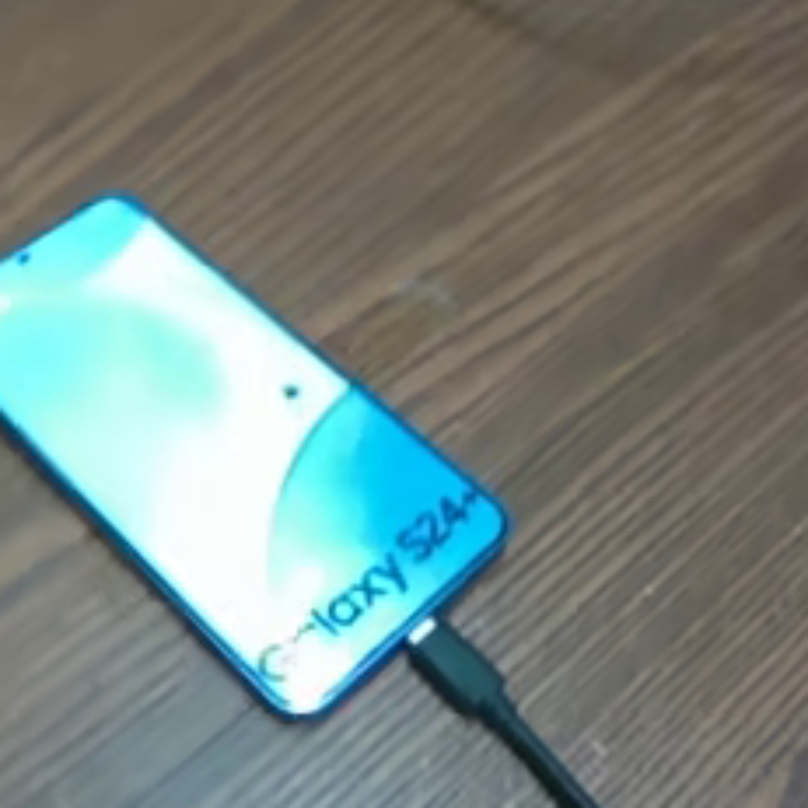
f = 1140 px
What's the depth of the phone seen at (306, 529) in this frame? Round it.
About 11 inches.
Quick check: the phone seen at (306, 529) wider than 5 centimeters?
yes
